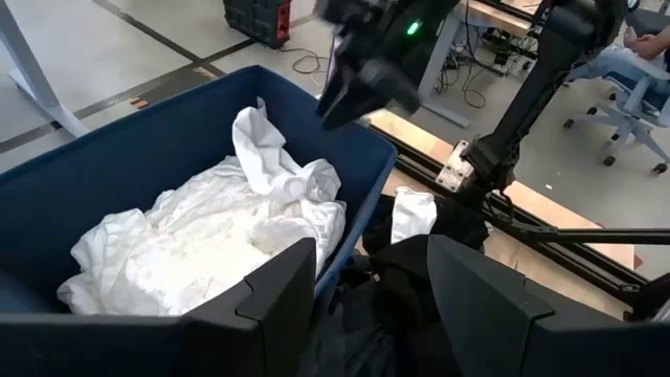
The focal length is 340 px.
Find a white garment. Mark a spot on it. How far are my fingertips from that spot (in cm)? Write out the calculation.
Where the fingertips would meet: pixel (368, 250), depth: about 11.0 cm
White garment: pixel (415, 208), depth: about 62.5 cm
Forward = object depth - fingertip depth = 62.5 - 11.0 = 51.5 cm
Right of the fingertips: about 13.3 cm
Down from the fingertips: about 1.3 cm
Total distance = sqrt(forward^2 + right^2 + down^2) = sqrt(51.5^2 + 13.3^2 + 1.3^2) = 53.2 cm
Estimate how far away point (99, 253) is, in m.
0.380
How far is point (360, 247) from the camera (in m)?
0.641
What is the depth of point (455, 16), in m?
1.933
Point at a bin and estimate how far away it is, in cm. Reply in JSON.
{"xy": [103, 176], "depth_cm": 38.3}
